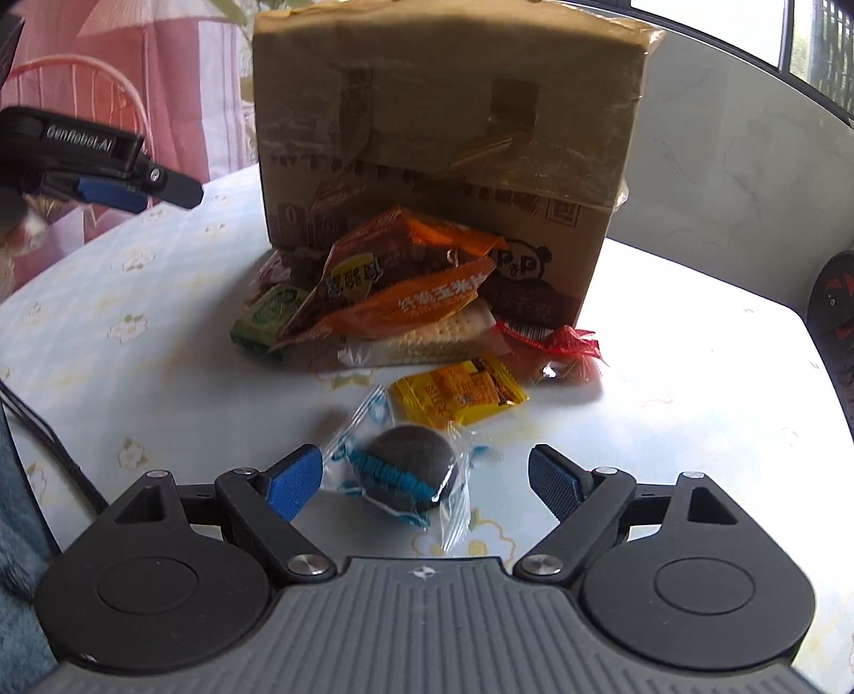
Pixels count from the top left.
To make the centring error on the red wrapper worse, should the camera be rotated left or right?
Left
If a push sent the cracker pack sliding away from the red wrapper, which direction would it head from the camera's viewpoint, left or right?
Left
After a vertical flip of this frame, where would the green packet at (267, 315) appear: right or left?
Left
Tracing a straight line with your finger from the cracker pack toward the green packet at (267, 315), do you move right or left?
Left
Using the usual image convention with the origin at the top-left corner, which has a greater row index: the wrapped dark cookie or the cracker pack?
The wrapped dark cookie
In a depth image where larger numbers mean farther from the camera, which would have the larger value, the wrapped dark cookie or the red wrapper?
The red wrapper
